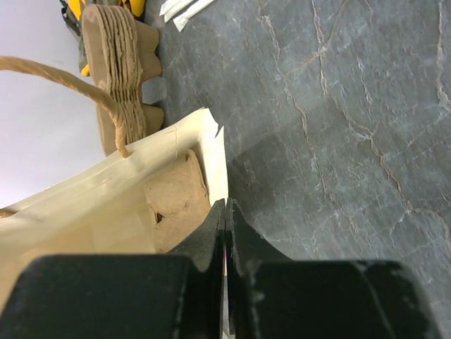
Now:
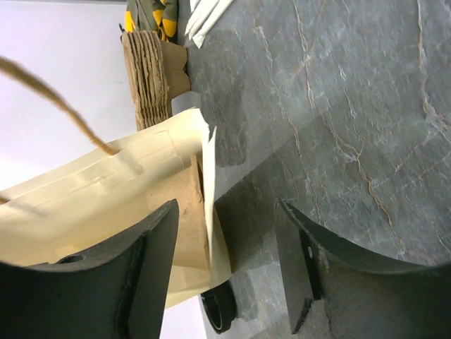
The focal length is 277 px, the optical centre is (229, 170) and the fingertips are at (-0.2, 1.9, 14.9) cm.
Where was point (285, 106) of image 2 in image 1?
[292, 92]
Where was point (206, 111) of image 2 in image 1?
[183, 96]
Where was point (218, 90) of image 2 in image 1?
[203, 75]
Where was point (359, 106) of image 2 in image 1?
[375, 93]
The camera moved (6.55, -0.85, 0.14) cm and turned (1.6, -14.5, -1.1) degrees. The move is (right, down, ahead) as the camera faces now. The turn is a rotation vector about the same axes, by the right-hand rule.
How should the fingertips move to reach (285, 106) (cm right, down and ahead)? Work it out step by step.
Same point in image 1: (292, 92)
Lens distortion: small
Corrected for the turn = (292, 92) rotated by (-1.6, 14.5, 1.1) degrees = (373, 95)
Shift in x = 373 - 285 = 88 px
Pixels from centre = 373 - 229 = 144 px
Depth = (focal length * move right - pixels from centre * move ahead) / shift = (277 * 6.55 - 144 * 0.14) / 88 = (1814.35 - 20.16) / 88 = 1794.19 / 88 = 20.4 cm
Right of the camera = (x - centre x) * depth / focal length = (285 - 229) * 20.4 / 277 = 4.1 cm
Down from the camera = (y - centre y) * depth / focal length = (106 - 170) * 20.4 / 277 = -4.7 cm
From the fingertips = (right, down, depth) - fingertips = (4.1, -4.7, 20.4) - (-0.2, 1.9, 14.9) = (4.3, -6.6, 5.5) cm
Between the fingers? no
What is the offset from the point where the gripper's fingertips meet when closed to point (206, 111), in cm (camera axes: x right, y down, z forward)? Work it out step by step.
Same point in image 1: (183, 96)
Lens distortion: small
Corrected for the turn = (183, 96) rotated by (-1.6, 14.5, 1.1) degrees = (255, 105)
Shift in x = 255 - 206 = 49 px
Pixels from centre = 255 - 229 = 26 px
Depth = (focal length * move right - pixels from centre * move ahead) / shift = (277 * 6.55 - 26 * 0.14) / 49 = (1814.35 - 3.64) / 49 = 1810.71 / 49 = 37.0 cm
Right of the camera = (x - centre x) * depth / focal length = (206 - 229) * 37.0 / 277 = -3.1 cm
Down from the camera = (y - centre y) * depth / focal length = (111 - 170) * 37.0 / 277 = -7.9 cm
From the fingertips = (right, down, depth) - fingertips = (-3.1, -7.9, 37.0) - (-0.2, 1.9, 14.9) = (-2.9, -9.8, 22.1) cm
Between the fingers? no
